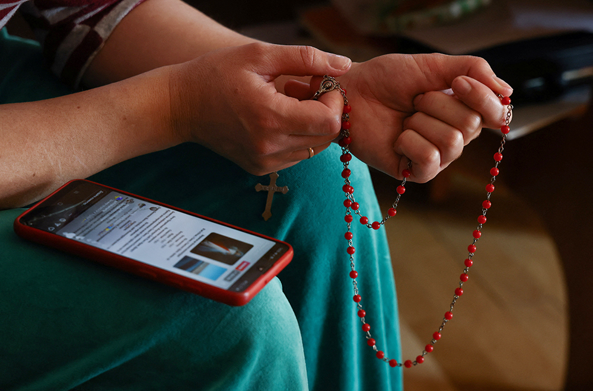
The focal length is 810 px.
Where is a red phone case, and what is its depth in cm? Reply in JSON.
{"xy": [146, 267], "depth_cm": 45.7}
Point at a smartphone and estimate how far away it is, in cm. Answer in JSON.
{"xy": [156, 241], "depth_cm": 48.3}
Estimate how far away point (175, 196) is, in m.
0.552
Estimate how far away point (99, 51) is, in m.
0.585
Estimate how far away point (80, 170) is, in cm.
51.6
